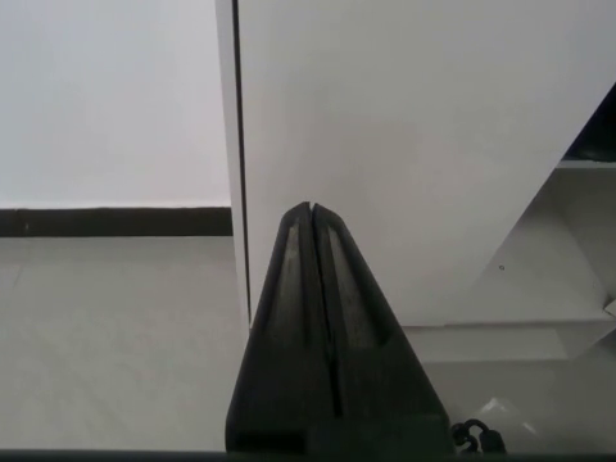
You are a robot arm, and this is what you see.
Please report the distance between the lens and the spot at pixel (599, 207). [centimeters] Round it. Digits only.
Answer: 55
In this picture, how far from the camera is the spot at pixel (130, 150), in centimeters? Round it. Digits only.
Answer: 55
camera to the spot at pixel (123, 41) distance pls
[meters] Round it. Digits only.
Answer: 0.45
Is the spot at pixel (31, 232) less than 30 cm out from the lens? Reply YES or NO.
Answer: NO.
